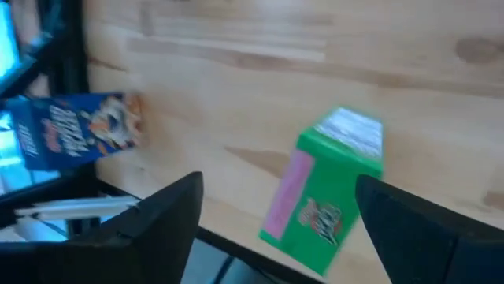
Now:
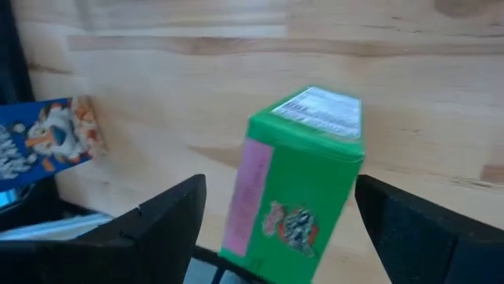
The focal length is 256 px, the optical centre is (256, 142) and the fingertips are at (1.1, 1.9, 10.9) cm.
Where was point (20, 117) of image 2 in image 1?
[85, 104]
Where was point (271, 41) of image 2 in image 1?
[310, 64]
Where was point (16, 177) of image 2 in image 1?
[77, 155]
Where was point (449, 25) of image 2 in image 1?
[465, 68]
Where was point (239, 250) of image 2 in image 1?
[276, 234]
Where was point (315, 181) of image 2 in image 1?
[345, 183]
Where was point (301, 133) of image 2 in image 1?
[337, 149]
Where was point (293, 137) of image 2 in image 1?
[331, 152]
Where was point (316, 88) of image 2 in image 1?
[346, 110]
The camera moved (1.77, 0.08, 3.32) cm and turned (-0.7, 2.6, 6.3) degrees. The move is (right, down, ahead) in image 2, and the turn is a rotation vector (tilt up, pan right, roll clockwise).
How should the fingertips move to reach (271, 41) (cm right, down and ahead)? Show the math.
In image 1: (310, 64)
Lens distortion: small
With the camera's turn undone = (310, 64) rotated by (0.7, -2.6, -6.3) degrees = (289, 56)
Shift in x = 289 - 271 = 18 px
Pixels from centre = 289 - 256 = 33 px
Depth = (focal length * move right - pixels from centre * move ahead) / shift = (256 * 1.77 - 33 * 3.32) / 18 = (453.12 - 109.56) / 18 = 343.56 / 18 = 19.1 cm
Right of the camera = (x - centre x) * depth / focal length = (271 - 256) * 19.1 / 256 = 1.1 cm
Down from the camera = (y - centre y) * depth / focal length = (41 - 142) * 19.1 / 256 = -7.5 cm
Offset = (right, down, depth) - fingertips = (1.1, -7.5, 19.1) - (1.1, 1.9, 10.9) = (0.0, -9.4, 8.2) cm
Between the fingers? no
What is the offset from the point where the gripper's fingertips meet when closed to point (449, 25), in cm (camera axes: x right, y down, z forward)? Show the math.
In image 1: (465, 68)
Lens distortion: small
With the camera's turn undone = (465, 68) rotated by (0.7, -2.6, -6.3) degrees = (438, 46)
Shift in y = 46 - 25 = 21 px
Pixels from centre = 46 - 142 = -96 px
Depth = (focal length * move down - pixels from centre * move ahead) / shift = (256 * 0.08 - (-96) * 3.32) / 21 = (20.48 - (-318.72)) / 21 = 339.2 / 21 = 16.2 cm
Right of the camera ≈ 12.4 cm
Down from the camera ≈ -7.5 cm
Offset = (right, down, depth) - fingertips = (12.4, -7.5, 16.2) - (1.1, 1.9, 10.9) = (11.3, -9.4, 5.3) cm
Between the fingers? no
